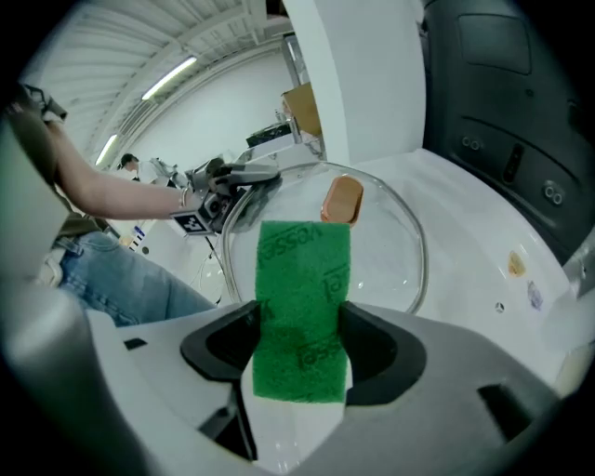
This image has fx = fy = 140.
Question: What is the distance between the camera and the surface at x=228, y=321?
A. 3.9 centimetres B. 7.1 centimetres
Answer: B

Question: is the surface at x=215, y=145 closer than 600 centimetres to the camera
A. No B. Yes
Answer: B

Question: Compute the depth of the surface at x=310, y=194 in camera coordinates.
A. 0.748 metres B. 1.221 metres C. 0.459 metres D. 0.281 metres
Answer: D

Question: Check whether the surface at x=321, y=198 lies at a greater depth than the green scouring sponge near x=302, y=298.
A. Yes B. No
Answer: A

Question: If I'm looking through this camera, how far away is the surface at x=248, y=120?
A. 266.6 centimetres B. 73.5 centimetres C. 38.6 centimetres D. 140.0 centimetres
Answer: A

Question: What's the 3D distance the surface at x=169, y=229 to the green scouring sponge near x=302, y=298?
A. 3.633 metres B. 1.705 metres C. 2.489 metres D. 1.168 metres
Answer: C

